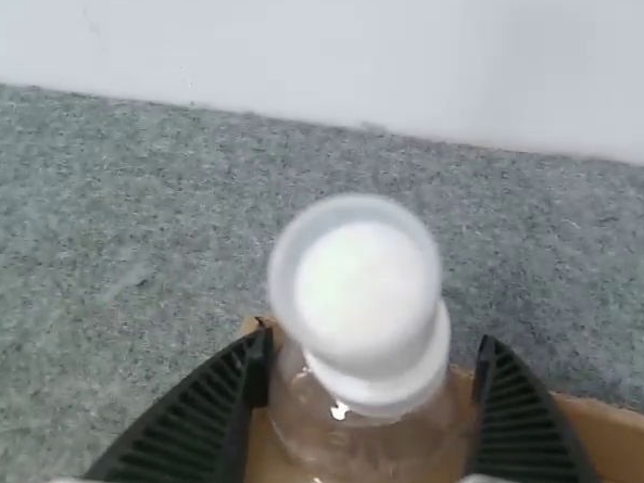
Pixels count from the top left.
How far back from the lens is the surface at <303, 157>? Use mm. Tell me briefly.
320mm.
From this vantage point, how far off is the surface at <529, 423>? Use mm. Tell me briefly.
93mm from the camera.
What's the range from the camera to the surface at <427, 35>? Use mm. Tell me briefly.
271mm, roughly.
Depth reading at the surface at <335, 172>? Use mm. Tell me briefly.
317mm.
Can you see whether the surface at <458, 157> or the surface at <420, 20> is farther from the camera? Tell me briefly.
The surface at <458, 157> sits farther back.
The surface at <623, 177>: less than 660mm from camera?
Yes
